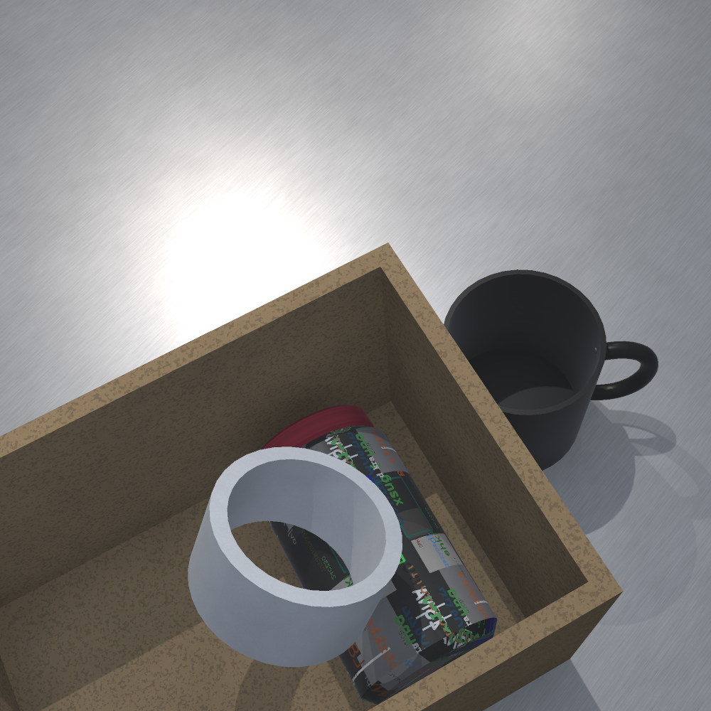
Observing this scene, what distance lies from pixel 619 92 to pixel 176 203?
13.37 inches

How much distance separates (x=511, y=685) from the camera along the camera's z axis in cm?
51.4

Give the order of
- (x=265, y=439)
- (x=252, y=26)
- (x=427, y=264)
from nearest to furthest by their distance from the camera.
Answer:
(x=265, y=439) → (x=427, y=264) → (x=252, y=26)

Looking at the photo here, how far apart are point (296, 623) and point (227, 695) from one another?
163mm

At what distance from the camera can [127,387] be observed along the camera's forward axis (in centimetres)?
47.1

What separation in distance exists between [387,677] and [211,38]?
527 millimetres

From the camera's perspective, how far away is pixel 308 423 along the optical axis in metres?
0.551

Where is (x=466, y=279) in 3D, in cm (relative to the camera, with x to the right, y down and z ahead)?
(7.6, -5.2, 68.1)

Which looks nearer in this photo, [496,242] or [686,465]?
[686,465]

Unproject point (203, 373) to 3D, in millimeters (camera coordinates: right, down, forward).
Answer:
(-75, 9, 490)

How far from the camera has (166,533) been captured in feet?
2.007

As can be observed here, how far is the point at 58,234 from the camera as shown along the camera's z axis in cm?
71.9

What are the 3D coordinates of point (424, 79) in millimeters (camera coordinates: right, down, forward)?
(53, -212, 761)

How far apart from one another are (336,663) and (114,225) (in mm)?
350

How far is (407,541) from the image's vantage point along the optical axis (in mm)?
519

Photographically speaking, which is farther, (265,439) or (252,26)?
(252,26)

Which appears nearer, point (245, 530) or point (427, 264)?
point (245, 530)

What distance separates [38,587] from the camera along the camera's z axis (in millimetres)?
602

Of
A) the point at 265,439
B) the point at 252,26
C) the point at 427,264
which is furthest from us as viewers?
the point at 252,26

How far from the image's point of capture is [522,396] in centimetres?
63.6

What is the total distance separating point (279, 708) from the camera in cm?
56.2

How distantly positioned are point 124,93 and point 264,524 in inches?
14.56

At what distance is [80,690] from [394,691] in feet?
0.621
